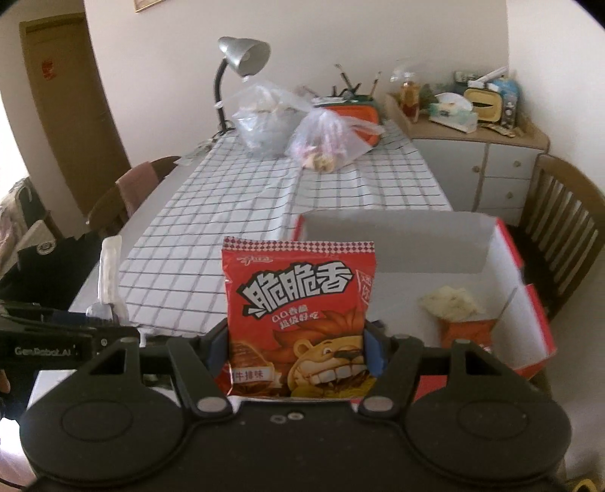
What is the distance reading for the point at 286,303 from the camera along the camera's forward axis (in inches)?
5.12

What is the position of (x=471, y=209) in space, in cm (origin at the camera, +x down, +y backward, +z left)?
(-17.9, -90.1, -65.4)

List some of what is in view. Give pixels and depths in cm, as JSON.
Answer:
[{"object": "cream-topped orange packet", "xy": [454, 310], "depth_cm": 29.2}, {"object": "cluttered sideboard", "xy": [473, 148], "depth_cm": 74.3}, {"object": "desk lamp", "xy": [238, 64], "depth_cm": 67.4}, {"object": "lion", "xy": [329, 362], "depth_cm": 12.0}, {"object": "open red box", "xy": [529, 314], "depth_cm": 21.3}]

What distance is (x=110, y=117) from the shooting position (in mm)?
2012

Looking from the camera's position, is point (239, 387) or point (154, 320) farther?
point (154, 320)

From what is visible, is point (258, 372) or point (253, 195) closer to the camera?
point (258, 372)

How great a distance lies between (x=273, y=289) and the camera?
0.133 metres

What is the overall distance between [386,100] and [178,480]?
1145 millimetres

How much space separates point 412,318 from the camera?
1.126 ft

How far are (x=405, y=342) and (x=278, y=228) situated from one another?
436mm

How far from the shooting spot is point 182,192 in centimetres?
71.4

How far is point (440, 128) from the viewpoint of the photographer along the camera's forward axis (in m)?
0.795

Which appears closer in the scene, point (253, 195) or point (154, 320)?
point (154, 320)

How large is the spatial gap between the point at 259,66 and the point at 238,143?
0.283 meters

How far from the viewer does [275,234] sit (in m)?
0.504

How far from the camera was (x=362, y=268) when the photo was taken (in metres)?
0.138

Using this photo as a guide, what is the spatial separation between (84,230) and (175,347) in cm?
247.0

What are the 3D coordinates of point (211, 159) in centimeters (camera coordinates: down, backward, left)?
(-32.1, -85.5, 27.9)
